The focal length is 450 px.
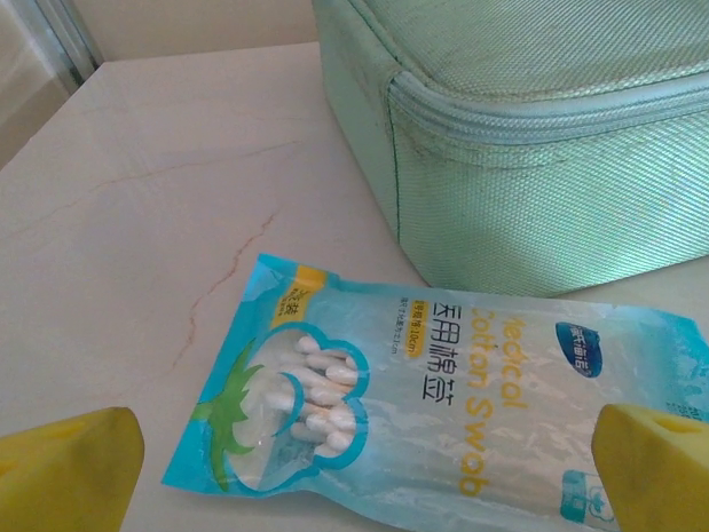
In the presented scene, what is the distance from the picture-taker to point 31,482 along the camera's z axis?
0.218 ft

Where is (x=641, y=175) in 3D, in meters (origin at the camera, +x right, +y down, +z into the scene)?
(0.091, -0.029, 0.141)

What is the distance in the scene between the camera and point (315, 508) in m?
0.143

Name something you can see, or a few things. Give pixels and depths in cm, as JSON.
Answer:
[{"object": "mint-green case", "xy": [541, 127], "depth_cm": 12.5}, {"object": "swab packet", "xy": [426, 388], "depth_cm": 15.2}]

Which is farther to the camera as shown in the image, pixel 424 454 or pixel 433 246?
pixel 433 246

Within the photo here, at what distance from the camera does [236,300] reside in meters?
0.200

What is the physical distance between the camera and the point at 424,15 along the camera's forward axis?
168 millimetres

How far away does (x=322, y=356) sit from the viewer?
0.165 metres

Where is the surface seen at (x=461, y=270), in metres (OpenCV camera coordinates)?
(0.042, 0.002, 0.176)

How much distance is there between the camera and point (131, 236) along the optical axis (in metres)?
0.239

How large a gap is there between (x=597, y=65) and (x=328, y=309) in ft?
0.396

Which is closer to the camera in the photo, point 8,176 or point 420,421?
point 420,421

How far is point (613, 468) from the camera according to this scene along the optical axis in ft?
0.285

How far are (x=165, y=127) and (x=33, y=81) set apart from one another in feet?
0.543

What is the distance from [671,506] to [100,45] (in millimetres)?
516

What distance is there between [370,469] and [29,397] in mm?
143

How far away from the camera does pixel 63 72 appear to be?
40.0 centimetres

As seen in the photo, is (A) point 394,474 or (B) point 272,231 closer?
(A) point 394,474
